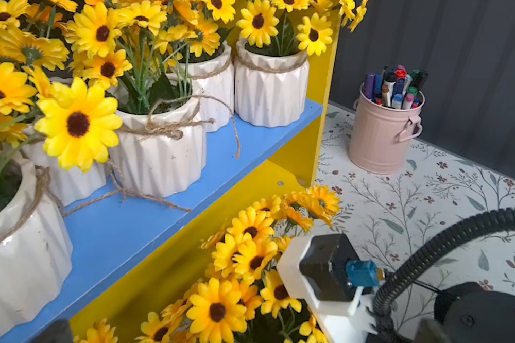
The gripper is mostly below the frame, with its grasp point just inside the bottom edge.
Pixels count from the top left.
Prompt: Side offset from my fingertips to the blue board at pixel (123,226) in centimetres?
Response: Left 10.1 centimetres

